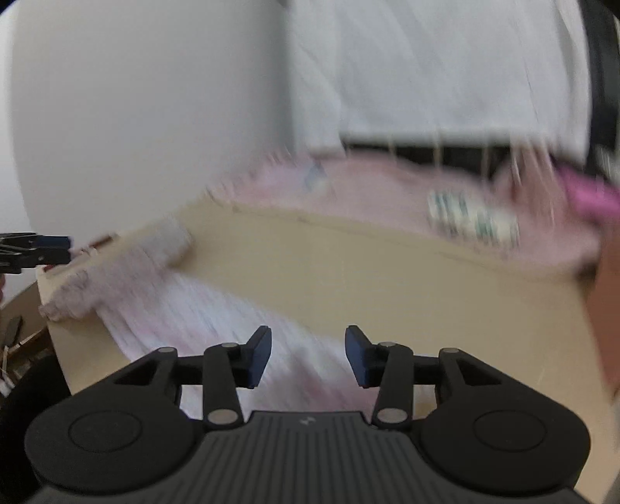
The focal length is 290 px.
Which of the spot at 254,71 or the spot at 333,294 is the shorter distance from the camera?
Answer:
The spot at 333,294
Which of the spot at 160,114 or the spot at 352,315 is the shorter distance from the camera?
Answer:
The spot at 352,315
Which of the garment at 174,310 or the spot at 248,221 is the shorter distance from the camera?
Answer:
The garment at 174,310
Which of the spot at 275,144 or the spot at 506,125 is the shorter distance from the camera?
Answer:
The spot at 506,125
